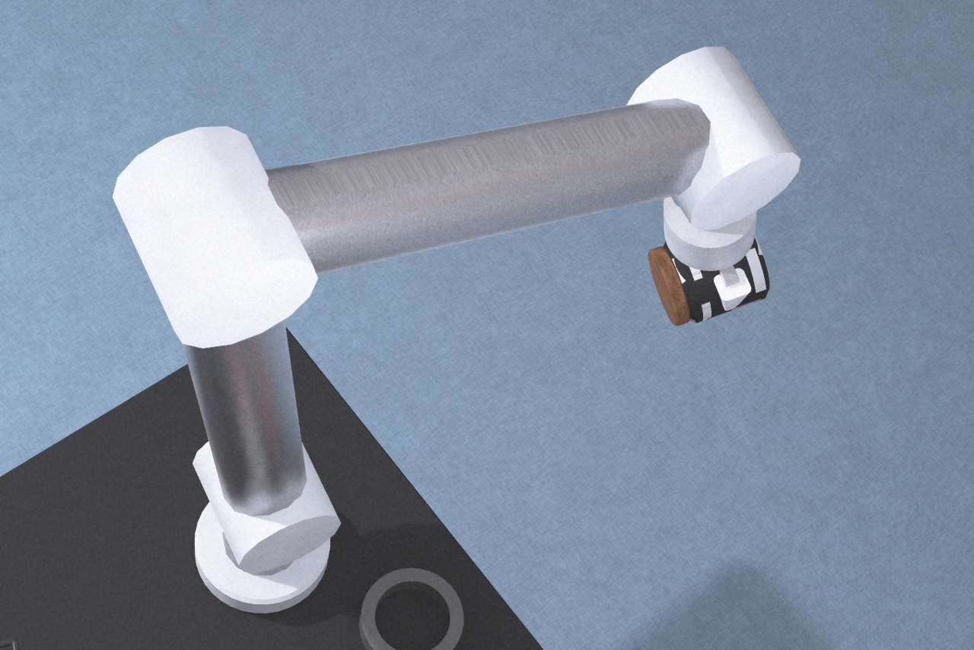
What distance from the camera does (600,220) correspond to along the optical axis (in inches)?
110.21

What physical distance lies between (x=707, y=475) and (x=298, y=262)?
1.540 meters

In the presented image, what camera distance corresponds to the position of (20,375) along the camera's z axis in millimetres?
2535

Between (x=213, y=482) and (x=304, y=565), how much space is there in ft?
0.566

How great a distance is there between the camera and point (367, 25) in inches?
114.77

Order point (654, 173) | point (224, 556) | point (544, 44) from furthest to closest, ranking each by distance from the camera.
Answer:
point (544, 44) → point (224, 556) → point (654, 173)

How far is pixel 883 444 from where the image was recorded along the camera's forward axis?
8.796ft

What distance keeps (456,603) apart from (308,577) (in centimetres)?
15.2

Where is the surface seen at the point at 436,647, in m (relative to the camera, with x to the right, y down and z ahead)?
(-0.050, 0.321, 1.754)

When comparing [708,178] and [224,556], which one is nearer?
[708,178]

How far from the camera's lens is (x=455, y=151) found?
1.283m

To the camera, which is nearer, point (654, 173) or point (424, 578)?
point (654, 173)

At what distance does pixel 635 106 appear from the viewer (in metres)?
1.400

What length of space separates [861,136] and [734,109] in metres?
1.600

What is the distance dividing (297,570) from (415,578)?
0.394 feet

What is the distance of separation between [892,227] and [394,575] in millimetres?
1389

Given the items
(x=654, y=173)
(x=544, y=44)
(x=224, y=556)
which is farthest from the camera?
(x=544, y=44)

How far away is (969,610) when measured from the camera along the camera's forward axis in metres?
2.572

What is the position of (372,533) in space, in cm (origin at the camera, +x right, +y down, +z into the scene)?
(-11.9, 21.6, 182.6)

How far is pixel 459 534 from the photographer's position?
8.252ft

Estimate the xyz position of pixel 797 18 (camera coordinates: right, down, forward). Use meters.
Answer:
(0.540, -0.532, 3.052)

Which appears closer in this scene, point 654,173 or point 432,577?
point 654,173

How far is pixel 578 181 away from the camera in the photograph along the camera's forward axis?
1335mm
